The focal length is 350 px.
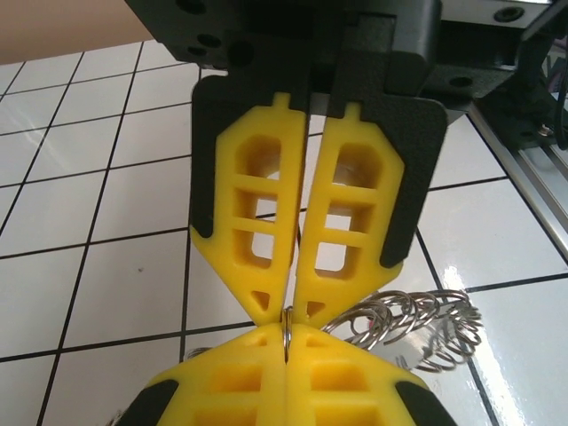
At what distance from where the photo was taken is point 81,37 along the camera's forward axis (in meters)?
0.60

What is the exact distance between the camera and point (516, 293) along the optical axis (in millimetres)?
258

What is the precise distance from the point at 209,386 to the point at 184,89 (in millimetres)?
467

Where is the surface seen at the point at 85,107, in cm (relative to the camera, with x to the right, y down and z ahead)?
(-26.8, -14.6, 47.5)

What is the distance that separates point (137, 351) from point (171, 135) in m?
0.25

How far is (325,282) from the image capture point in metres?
0.09

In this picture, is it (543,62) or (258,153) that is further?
(543,62)

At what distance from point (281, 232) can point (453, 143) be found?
32.9cm

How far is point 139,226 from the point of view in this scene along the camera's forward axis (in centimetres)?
33.9

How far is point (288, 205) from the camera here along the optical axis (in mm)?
85

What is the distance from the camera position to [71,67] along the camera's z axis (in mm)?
548

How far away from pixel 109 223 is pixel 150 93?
21.7cm

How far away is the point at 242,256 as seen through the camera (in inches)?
3.73

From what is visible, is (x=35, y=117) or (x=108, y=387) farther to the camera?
(x=35, y=117)

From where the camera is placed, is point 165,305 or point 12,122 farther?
point 12,122

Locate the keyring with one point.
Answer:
[287, 335]

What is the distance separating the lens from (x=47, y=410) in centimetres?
24.8

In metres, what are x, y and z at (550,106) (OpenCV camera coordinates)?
(0.274, -0.110, 0.355)
